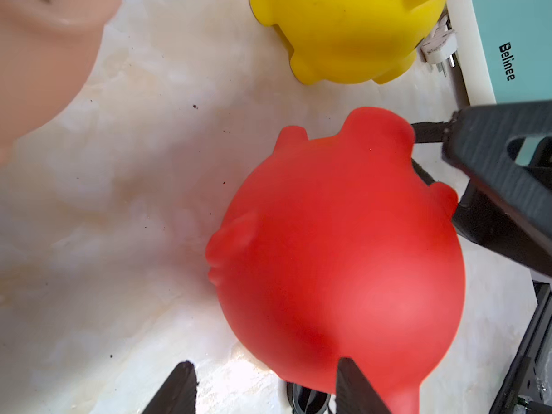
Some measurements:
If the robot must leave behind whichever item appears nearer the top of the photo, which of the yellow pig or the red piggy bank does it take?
the red piggy bank
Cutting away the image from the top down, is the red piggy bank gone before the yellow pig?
no
